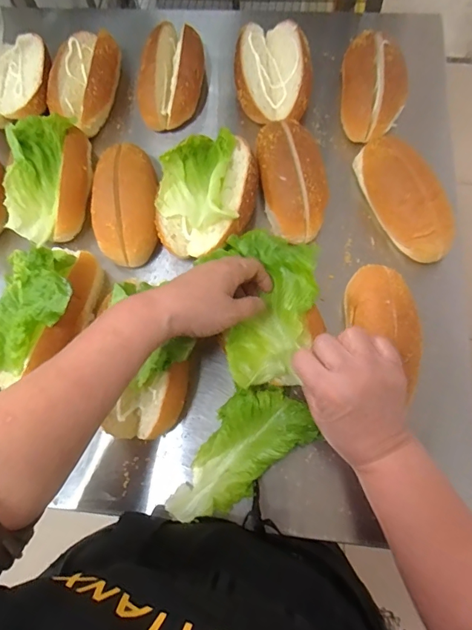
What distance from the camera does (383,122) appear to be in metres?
0.524

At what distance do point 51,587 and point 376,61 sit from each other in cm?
59.9

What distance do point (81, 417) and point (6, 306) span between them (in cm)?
22.6

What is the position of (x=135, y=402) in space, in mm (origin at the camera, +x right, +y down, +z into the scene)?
(-97, 85, 423)

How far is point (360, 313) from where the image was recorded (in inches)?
16.93

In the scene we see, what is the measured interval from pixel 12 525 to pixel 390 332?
33.2 centimetres

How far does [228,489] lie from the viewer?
15.66 inches

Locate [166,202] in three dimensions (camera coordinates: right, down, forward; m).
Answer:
(-0.075, -0.122, 0.472)

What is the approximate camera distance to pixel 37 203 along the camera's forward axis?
50.6cm

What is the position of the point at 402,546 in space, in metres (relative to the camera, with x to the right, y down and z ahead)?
(0.123, 0.171, 0.322)

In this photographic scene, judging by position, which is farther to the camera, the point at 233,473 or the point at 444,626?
the point at 233,473

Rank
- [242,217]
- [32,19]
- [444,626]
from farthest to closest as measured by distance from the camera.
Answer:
[32,19], [242,217], [444,626]

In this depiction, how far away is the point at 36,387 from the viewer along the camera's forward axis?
0.281 meters

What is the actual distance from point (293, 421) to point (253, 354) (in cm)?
7.2

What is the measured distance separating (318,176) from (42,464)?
385 mm

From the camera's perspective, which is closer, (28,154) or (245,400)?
(245,400)

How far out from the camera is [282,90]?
0.556 m

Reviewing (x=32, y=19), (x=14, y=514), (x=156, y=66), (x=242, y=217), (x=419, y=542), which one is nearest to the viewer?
(x=14, y=514)

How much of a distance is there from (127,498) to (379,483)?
23.6cm

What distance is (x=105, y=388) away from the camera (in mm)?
300

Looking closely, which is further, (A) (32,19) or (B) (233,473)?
(A) (32,19)

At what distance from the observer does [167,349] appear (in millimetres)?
391

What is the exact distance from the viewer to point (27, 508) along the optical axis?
0.861 feet
